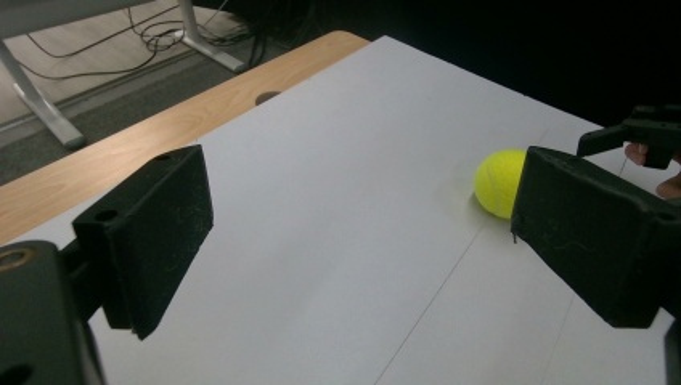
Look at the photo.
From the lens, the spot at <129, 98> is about 60 inches away.
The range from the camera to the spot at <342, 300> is 11 inches.
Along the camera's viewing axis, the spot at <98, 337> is 10 inches out.
